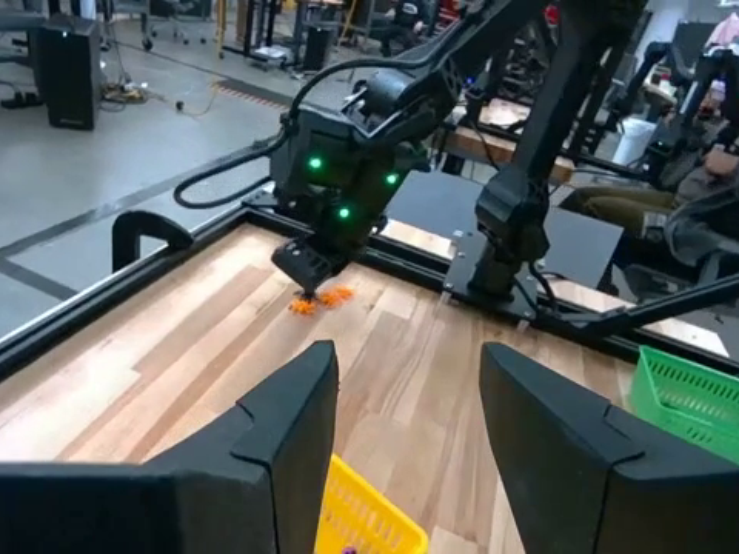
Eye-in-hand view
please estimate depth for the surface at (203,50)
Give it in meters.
5.655 m
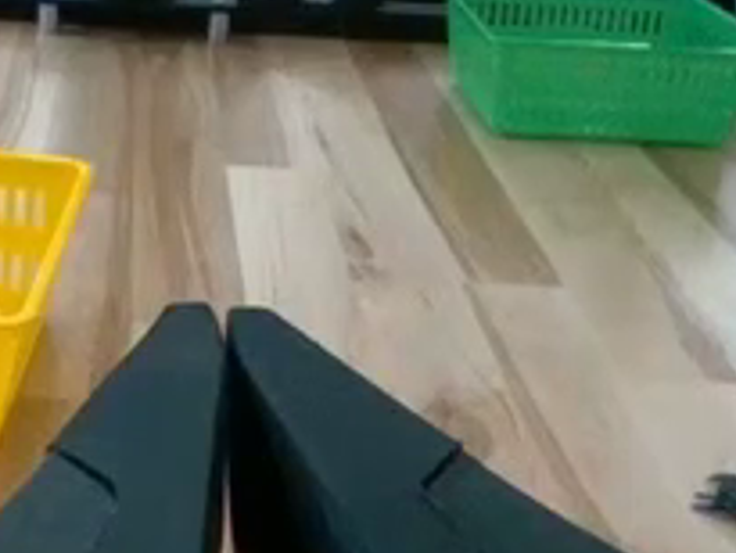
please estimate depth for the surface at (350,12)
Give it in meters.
0.745 m
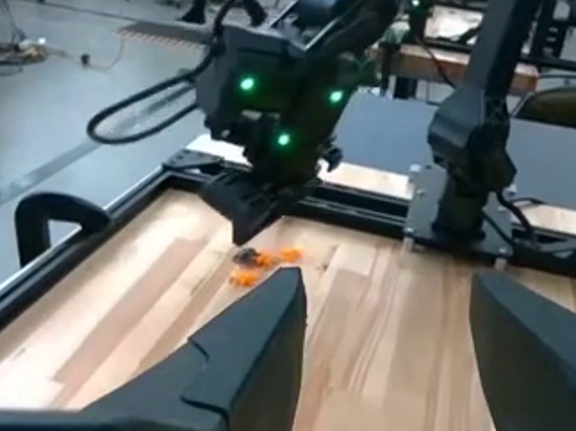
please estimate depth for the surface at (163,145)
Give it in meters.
3.001 m
